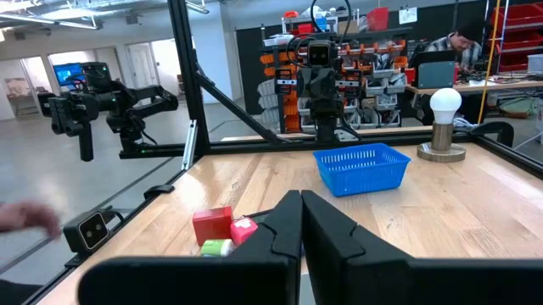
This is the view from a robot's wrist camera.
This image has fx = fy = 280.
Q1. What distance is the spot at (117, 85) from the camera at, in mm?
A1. It's about 725 mm away.

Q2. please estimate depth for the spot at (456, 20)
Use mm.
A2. Depth: 3226 mm.

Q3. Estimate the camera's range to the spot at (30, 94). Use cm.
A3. Estimated at 401.9 cm.

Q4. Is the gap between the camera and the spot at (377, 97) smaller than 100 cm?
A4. no

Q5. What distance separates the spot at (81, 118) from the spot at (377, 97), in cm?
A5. approx 196.3 cm

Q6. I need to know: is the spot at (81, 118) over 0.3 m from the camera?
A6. yes

